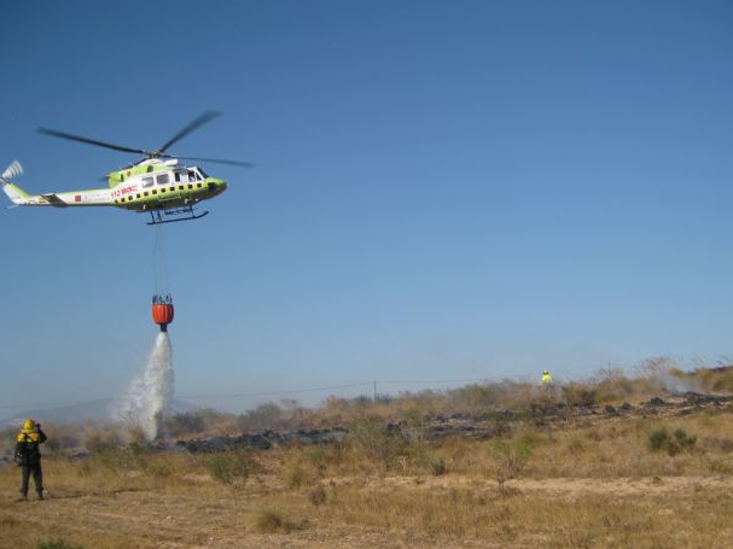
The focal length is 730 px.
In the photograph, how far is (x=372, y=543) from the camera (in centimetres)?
1122

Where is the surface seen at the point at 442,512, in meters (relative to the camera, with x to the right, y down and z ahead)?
(1.35, 4.21, 12.93)

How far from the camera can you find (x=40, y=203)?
2944 cm

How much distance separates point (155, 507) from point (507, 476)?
26.2 feet

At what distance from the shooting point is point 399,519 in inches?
503

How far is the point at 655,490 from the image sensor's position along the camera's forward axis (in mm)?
13691

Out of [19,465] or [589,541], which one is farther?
[19,465]

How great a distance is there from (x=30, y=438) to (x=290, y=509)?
808 centimetres

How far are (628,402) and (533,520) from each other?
23.4 meters

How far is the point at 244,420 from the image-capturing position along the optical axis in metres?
46.8

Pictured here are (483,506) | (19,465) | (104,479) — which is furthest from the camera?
(104,479)

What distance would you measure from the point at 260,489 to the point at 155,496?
2622 mm

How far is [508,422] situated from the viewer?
2806 centimetres

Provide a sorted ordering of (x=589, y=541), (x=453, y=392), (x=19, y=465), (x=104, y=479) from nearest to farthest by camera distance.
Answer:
(x=589, y=541) < (x=19, y=465) < (x=104, y=479) < (x=453, y=392)

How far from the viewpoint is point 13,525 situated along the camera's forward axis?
555 inches

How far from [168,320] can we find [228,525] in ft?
67.9

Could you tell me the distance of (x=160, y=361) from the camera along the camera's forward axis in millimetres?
36077

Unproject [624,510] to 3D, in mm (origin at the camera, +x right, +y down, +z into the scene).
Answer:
(4171, 3822, 11782)

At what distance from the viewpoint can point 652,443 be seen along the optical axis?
1805 centimetres

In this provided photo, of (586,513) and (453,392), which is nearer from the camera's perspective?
(586,513)

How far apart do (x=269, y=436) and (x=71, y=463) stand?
10539mm

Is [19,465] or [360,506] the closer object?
[360,506]

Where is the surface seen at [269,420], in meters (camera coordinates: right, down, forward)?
(-6.20, 9.39, 46.97)
